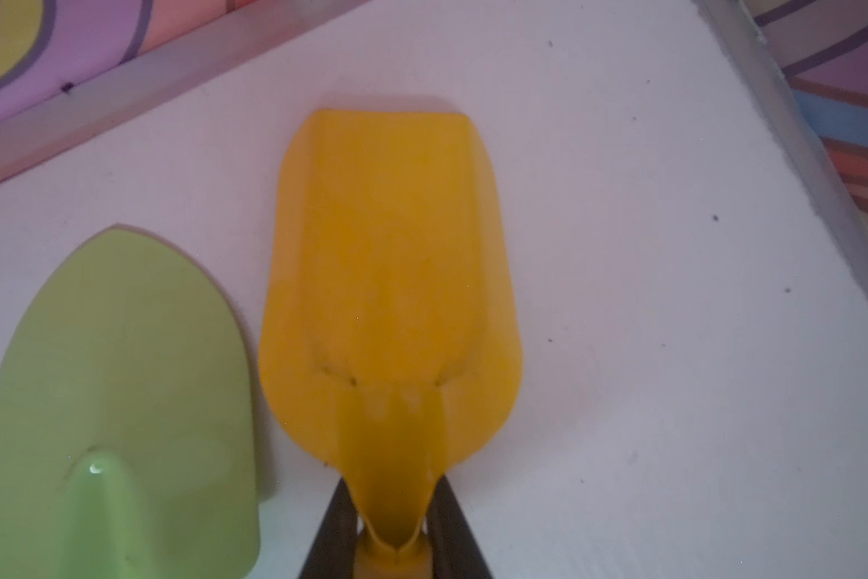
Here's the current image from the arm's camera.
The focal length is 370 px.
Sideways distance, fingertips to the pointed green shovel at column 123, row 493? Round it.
Best guess: 0.07 metres to the left.
